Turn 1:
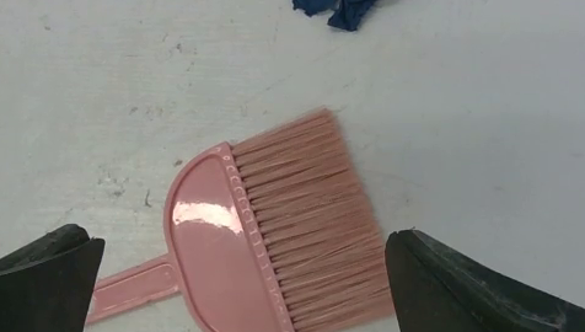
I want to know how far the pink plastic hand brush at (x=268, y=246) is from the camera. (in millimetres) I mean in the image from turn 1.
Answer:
297 mm
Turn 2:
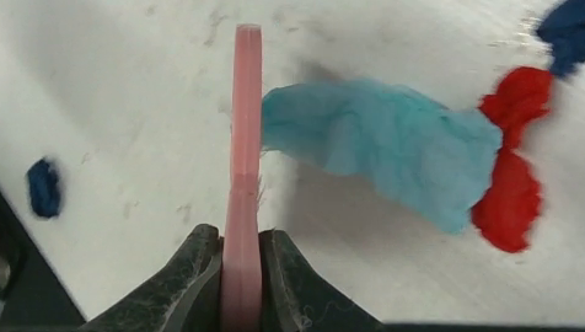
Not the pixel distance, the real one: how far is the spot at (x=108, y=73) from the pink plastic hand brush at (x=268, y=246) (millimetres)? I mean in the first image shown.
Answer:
150 mm
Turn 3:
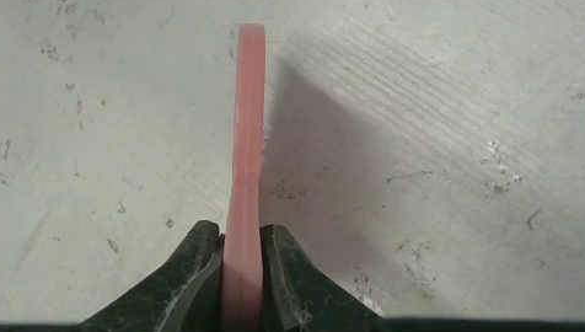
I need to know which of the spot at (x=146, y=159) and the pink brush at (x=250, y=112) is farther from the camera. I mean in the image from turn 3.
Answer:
the spot at (x=146, y=159)
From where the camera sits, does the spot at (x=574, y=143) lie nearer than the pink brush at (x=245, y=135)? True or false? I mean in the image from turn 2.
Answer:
false
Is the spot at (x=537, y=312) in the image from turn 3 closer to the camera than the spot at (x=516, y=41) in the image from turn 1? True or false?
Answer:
true
